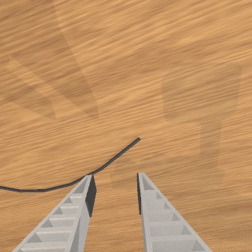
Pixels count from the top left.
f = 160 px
Input: How far from the camera would you say the spot at [129, 126] is? I need it in inches.
Output: 5.6 in
Input: distance from camera to the spot at [118, 247]? I need it in inches.
Output: 8.8 in
Input: What is the distance between the camera and the spot at [73, 3]? I need it in inches.
Output: 4.4 in
Input: Estimate how far from the lens the spot at [199, 38] is. I need it in inches.
Output: 4.6 in
Input: Need depth of the spot at [182, 35] from the camera. I need it in inches.
Output: 4.5 in
Input: Depth of the spot at [127, 108] from the viewer? I need it in inches.
Output: 5.3 in
Input: How far is it from the spot at [118, 247] over to the spot at [199, 38]? I need it in inches.
Output: 11.0 in
